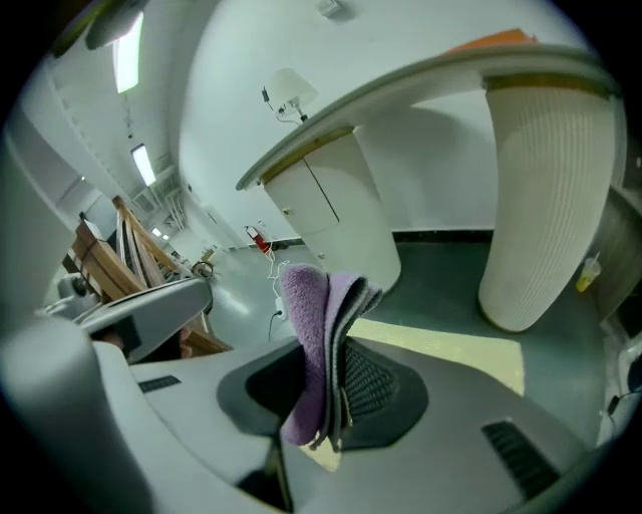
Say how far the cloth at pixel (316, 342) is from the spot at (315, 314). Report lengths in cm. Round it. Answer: It comes to 2cm.
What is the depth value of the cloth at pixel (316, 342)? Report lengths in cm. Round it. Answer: Maybe 9cm.
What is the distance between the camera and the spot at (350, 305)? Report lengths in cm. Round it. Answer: It's 9cm away.
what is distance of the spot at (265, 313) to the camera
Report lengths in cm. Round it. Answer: Its depth is about 115cm.
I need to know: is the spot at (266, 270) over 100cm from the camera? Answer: yes
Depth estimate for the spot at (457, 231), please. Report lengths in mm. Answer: Looks like 660mm.
